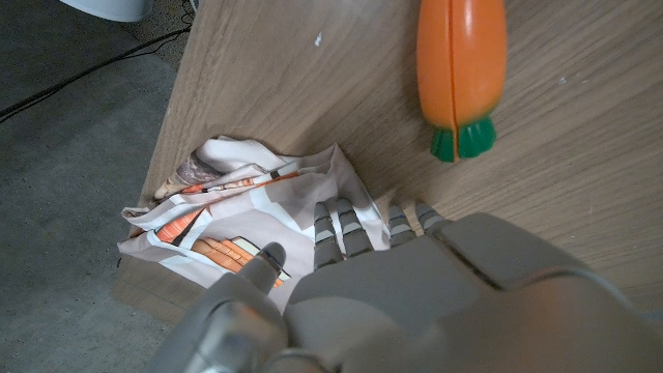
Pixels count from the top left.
(1) What is the Euclidean distance between the point at x=351, y=183 and the point at x=436, y=141, in centimeters? A rough figure will do. Format: JSON
Solution: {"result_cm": 7}
(2) Checking: how far is the point at x=429, y=142 from my camera right now, in centimeters? A rough figure will do. Format: JSON
Solution: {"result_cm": 17}
(3) Quick one: depth of the point at x=351, y=183, in centimeters? A rough figure will do. Format: JSON
Solution: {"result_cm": 19}
(4) From this vantage point, how far off is the point at x=160, y=65, in centimeters? A rough figure will do. Format: JSON
Solution: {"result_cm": 104}
(5) what depth is the point at x=436, y=141 at
I need it in centimeters. A rough figure will do. Format: JSON
Solution: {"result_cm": 14}
(6) Need the closer of the point at x=170, y=74 and the point at x=290, y=152 to the camera. Format: JSON
Solution: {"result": "point at x=290, y=152"}
(7) Depth to the point at x=191, y=150, please. I need it in centimeters. A rough figure will do. Format: JSON
Solution: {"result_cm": 22}
(8) Let me check the distance from the point at x=290, y=152 to the point at x=160, y=65. I need it in centimeters. A rough figure will do. Format: JSON
Solution: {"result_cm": 121}
